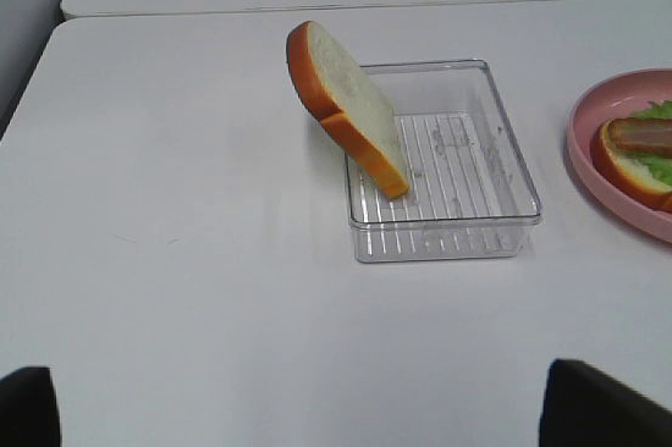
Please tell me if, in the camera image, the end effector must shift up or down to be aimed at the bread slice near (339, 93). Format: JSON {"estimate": "up"}
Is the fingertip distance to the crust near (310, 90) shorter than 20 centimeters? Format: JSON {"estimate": false}
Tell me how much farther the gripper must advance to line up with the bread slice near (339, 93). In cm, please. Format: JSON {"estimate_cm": 34.8}
